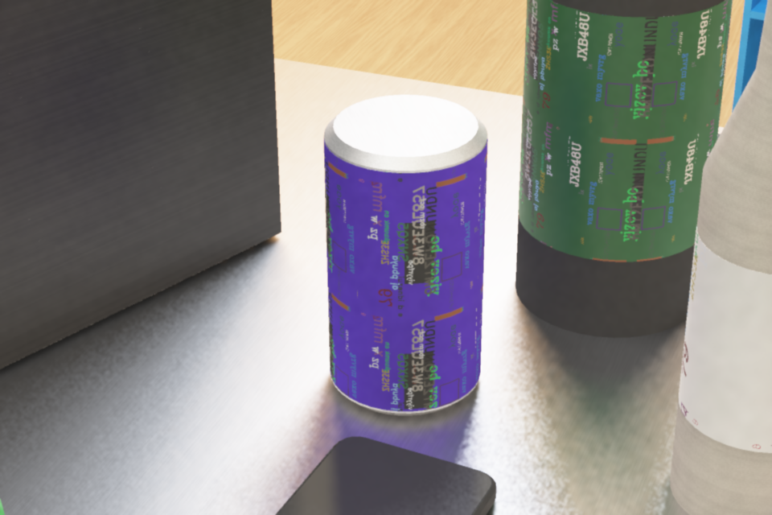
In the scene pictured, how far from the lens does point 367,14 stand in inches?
115.06

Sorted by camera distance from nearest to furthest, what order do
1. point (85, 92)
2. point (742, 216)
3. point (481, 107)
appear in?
point (742, 216), point (85, 92), point (481, 107)

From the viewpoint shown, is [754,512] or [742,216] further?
[754,512]

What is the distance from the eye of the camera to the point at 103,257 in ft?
2.35

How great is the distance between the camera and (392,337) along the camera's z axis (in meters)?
0.64

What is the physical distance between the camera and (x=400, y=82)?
0.97 metres

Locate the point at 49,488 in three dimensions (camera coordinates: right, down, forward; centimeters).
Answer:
(-13.4, 9.2, 62.6)

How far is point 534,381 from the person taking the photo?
689mm

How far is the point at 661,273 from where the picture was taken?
706 mm

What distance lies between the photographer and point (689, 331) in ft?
1.92

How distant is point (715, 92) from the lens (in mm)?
679

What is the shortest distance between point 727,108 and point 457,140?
2.01 m

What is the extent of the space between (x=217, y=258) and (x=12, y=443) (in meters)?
0.16

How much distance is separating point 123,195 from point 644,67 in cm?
23.9

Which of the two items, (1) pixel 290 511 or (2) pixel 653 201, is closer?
(1) pixel 290 511

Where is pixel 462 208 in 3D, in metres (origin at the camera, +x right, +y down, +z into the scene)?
(0.030, -0.019, 0.623)

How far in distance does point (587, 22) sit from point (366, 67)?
6.800 feet

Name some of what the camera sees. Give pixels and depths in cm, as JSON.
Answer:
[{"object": "can", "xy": [405, 252], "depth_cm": 62.3}]
